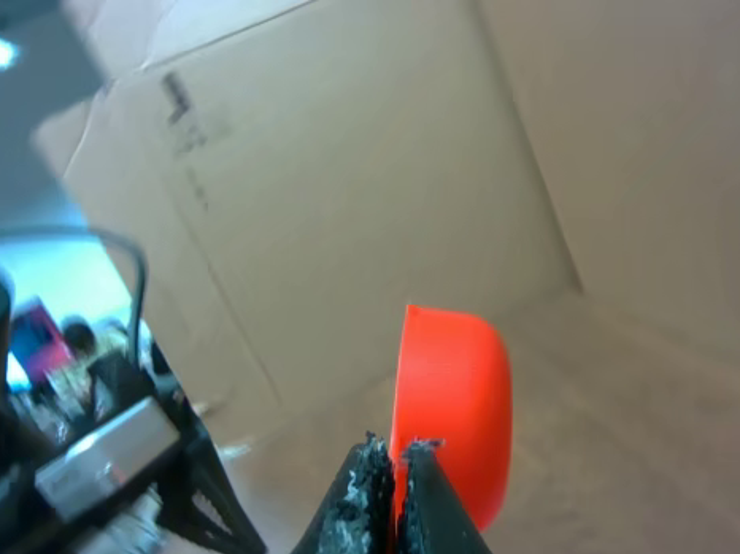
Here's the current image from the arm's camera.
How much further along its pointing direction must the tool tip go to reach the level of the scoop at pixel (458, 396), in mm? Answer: Approximately 22 mm
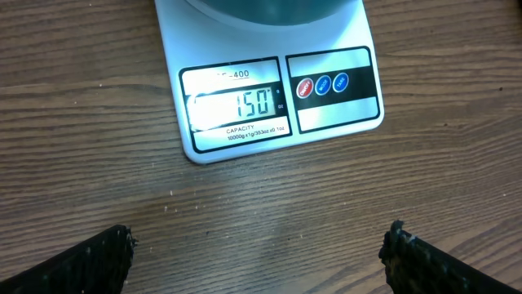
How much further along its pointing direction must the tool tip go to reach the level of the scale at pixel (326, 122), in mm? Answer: Approximately 111 mm
